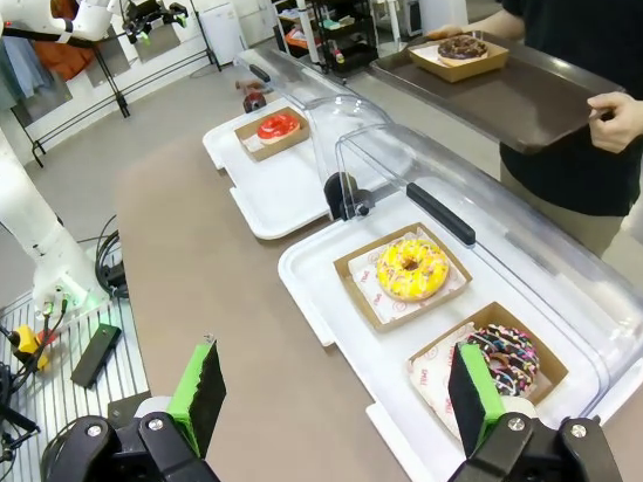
> Estimate the distance from the camera to the point at [175, 26]. Give it in cm.
351.2 cm.
> Farther one, the point at [563, 57] or the point at [526, 229]?
The point at [563, 57].
> How far is the point at [142, 90] from me, looking through this camera, in cm?
370.0 cm.
> How much further away from here is the point at [205, 135] than the point at [13, 447], in cm?
37.4 cm.
> How far does the point at [50, 98] lie from the point of view of this shot, in cm?
323.3 cm.
> The point at [526, 229] to the point at [13, 447], how far, in cm?
89.8 cm.
> How long would a straight line from the point at [175, 26] to the point at [563, 57] be, in cm?
385.8 cm.
